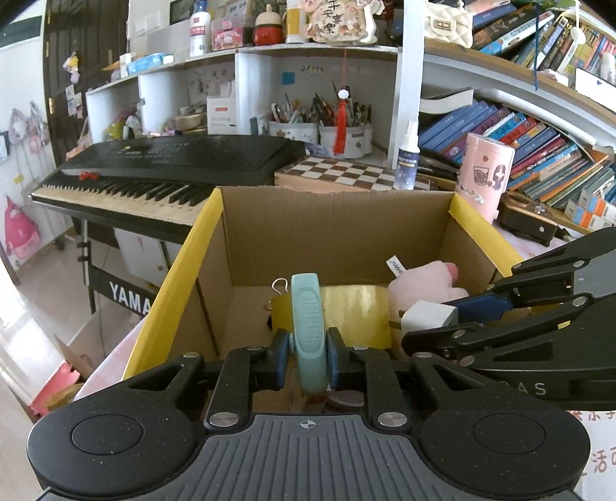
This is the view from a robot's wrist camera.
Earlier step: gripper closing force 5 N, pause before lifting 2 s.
Estimate the camera's range to the point at (305, 331). In inches, please.
5.2
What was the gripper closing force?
5 N
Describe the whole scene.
A black gripper holds a slim teal object over an open cardboard box with yellow edges, which contains a pink plush toy and other small items. A second black robotic arm or gripper reaches in from the right. Behind the box are a Yamaha keyboard, a chequered board, pots of pens and shelves full of books.
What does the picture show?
A black gripper is holding a teal object at an open cardboard box in a cluttered room with a keyboard and bookshelves.
